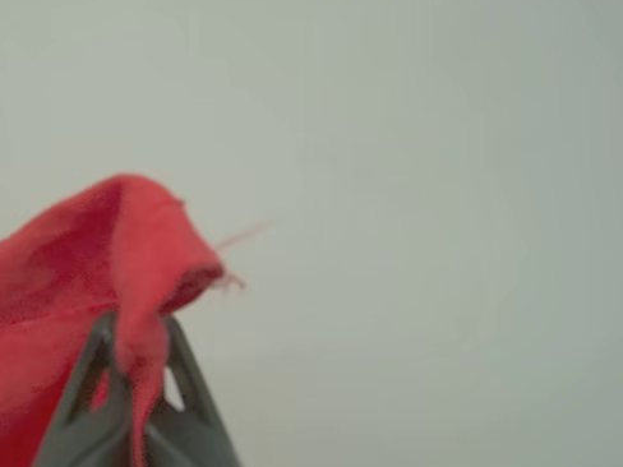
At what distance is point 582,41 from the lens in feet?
1.10

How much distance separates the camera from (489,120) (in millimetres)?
323

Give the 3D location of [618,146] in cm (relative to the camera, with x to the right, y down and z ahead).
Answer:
(13.0, -3.7, 32.3)

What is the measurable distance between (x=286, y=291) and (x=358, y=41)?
0.12 meters

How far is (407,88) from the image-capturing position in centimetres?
32.2

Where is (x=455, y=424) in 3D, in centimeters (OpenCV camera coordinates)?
(7.2, 9.8, 34.5)

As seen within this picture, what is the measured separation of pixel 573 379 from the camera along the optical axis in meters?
0.34

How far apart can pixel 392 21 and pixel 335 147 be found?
0.209 feet

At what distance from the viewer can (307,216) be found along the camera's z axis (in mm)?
331

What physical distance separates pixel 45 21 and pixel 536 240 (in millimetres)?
268

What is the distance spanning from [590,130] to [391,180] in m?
0.08

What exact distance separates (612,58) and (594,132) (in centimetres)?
3.5

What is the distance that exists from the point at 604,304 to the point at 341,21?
0.18m

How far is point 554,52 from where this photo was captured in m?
0.33

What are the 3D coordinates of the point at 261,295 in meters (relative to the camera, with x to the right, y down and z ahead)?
(-0.026, 0.032, 0.338)

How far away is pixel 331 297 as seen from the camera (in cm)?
33.7

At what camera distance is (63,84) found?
32.5 centimetres

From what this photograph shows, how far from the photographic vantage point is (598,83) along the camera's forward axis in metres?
0.32
